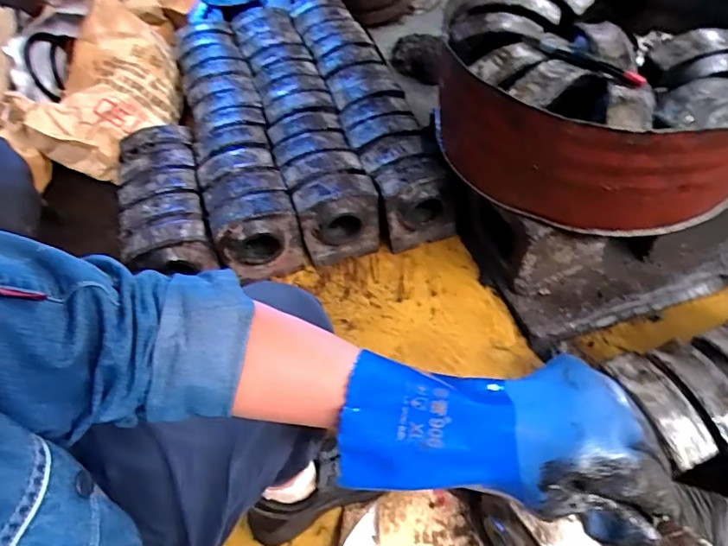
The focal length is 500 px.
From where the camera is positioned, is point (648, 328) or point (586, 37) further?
point (648, 328)

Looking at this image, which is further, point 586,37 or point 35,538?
point 586,37

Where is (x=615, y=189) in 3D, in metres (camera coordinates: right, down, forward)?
(0.347, -0.115, 0.686)

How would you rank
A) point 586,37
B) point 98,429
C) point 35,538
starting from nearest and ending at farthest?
point 35,538 → point 98,429 → point 586,37

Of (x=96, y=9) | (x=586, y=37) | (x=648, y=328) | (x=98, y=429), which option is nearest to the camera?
(x=98, y=429)

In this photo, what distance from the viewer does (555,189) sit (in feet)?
2.37

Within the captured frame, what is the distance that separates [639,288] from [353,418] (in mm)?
777

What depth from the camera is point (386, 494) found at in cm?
73.8

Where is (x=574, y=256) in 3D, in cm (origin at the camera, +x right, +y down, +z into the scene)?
(37.3, -3.0, 87.8)

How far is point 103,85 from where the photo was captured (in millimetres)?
1181

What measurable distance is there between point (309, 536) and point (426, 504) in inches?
6.98

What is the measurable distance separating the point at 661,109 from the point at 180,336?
2.143 feet

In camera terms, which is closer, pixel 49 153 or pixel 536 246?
pixel 536 246

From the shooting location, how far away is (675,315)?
0.89m

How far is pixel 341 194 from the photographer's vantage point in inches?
36.75

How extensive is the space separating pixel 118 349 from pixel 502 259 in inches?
30.43

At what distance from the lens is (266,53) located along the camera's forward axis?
4.317 ft

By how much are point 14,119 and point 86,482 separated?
1.18m

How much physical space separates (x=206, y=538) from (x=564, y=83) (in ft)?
2.25

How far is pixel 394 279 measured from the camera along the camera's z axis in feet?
3.31

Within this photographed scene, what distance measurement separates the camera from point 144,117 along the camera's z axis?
47.68 inches

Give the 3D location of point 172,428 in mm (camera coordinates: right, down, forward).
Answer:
(-150, 123, 389)

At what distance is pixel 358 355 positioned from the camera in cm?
35.0
